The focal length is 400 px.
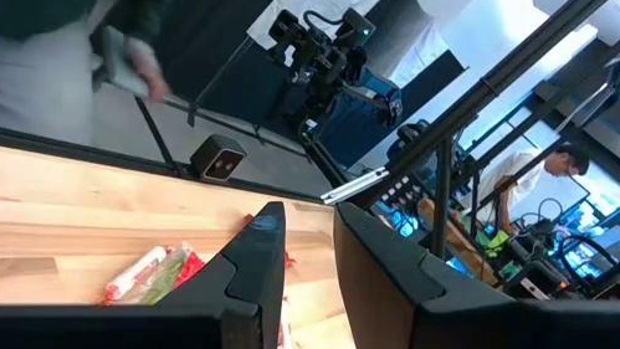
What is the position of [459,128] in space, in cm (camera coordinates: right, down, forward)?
(27.8, -8.7, 77.6)

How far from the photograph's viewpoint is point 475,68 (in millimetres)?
3942

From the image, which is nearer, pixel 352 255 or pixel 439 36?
pixel 352 255

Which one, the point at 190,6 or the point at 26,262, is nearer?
the point at 26,262

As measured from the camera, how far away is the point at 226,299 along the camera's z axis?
0.059 m

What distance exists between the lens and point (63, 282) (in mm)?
241

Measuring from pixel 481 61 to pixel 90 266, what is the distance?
4223 mm

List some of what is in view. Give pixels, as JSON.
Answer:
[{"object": "person", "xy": [21, 21]}]

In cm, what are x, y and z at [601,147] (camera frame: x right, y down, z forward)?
(263.5, -25.4, 382.7)

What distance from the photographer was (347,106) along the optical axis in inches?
40.33

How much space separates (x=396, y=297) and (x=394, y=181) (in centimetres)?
75.8

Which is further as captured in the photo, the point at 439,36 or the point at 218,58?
the point at 439,36

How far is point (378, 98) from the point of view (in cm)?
97.7

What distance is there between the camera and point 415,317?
63mm

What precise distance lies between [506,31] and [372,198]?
369.9 cm

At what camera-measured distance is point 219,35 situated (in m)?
1.643

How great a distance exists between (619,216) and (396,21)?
2529 mm

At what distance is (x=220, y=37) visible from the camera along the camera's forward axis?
165.3 cm
